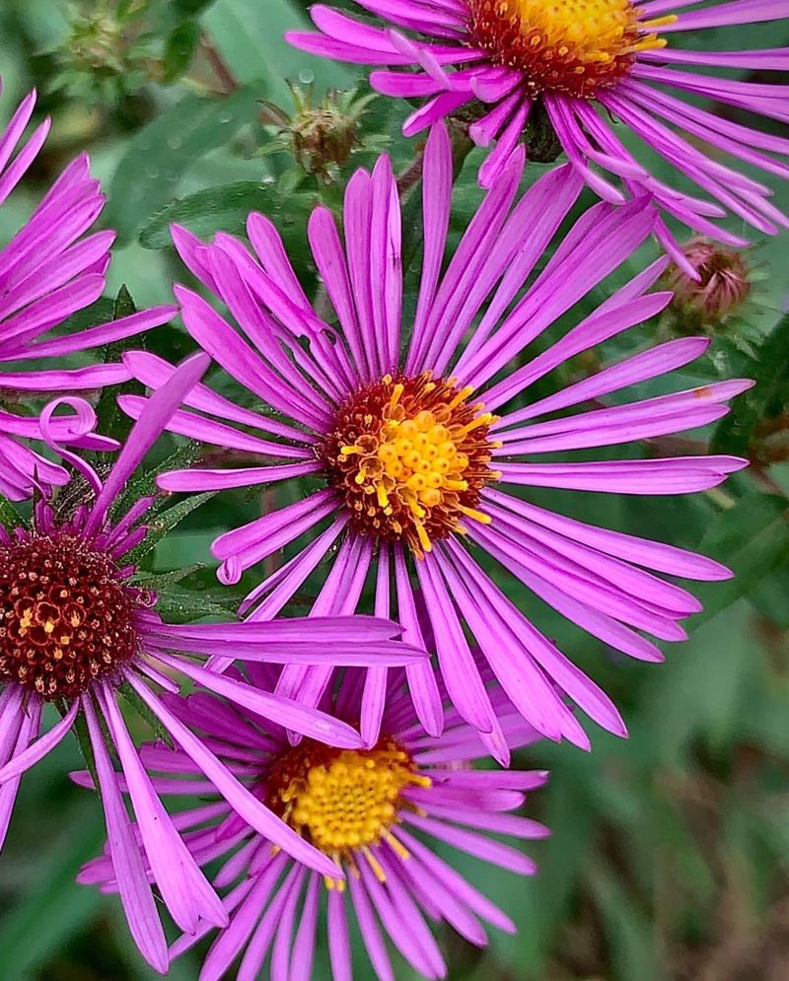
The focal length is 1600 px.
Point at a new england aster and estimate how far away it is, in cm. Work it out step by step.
Location: (447, 436)
Edges: (314, 214), (619, 732)
Apparent span = sqrt((619 - 314)**2 + (732 - 214)**2) = 601 px
Actual span ~ 4.5 cm
Depth = focal length * actual span / apparent span = 1600 * 4.5 / 601 = 12.0 cm
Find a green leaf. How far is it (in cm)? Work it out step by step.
Location: (231, 214)
Edges: (146, 224), (312, 204)
Apparent span = sqrt((312 - 146)**2 + (224 - 204)**2) = 167 px
Actual span ~ 1.2 cm
Depth = focal length * actual span / apparent span = 1600 * 1.2 / 167 = 11.5 cm
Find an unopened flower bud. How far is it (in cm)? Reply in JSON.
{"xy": [710, 285], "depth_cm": 12.7}
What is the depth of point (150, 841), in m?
0.106
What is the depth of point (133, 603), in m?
0.110
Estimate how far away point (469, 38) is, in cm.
11.9
